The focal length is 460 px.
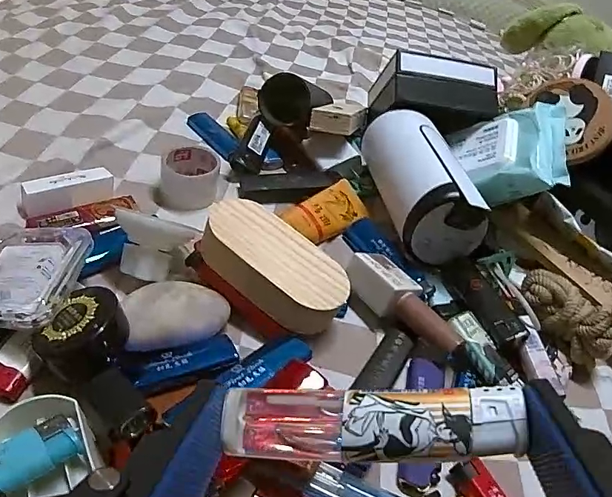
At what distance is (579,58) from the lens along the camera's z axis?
0.36m

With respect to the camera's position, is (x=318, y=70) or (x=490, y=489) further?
(x=318, y=70)

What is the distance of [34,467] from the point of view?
5.34 inches

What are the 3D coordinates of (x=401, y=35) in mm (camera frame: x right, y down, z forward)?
(159, -381, 733)

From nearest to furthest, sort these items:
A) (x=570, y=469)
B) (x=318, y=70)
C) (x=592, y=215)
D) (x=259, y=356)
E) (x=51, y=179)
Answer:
(x=570, y=469), (x=259, y=356), (x=51, y=179), (x=592, y=215), (x=318, y=70)

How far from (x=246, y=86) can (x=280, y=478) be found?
1.270 feet

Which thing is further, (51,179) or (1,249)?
(51,179)

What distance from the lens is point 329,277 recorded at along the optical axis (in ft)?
0.82

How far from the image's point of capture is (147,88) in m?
0.41

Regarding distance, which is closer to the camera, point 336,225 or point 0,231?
point 0,231

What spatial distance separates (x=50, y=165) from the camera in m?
0.30

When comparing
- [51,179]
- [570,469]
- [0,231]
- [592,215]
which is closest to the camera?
[570,469]

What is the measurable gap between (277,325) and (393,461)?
148 mm

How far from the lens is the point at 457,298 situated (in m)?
0.29

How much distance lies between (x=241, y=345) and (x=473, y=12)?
1.07 meters

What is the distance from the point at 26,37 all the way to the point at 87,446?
50.1 cm

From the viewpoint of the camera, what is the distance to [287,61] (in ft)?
1.75

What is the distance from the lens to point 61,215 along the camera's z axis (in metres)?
0.27

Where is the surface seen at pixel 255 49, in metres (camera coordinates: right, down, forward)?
(-0.069, -0.251, 0.536)

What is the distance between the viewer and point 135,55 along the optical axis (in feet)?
1.49

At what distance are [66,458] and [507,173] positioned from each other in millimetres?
328

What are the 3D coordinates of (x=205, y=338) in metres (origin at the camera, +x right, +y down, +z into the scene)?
(-0.052, 0.045, 0.225)

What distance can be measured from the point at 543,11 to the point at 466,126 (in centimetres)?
22.1
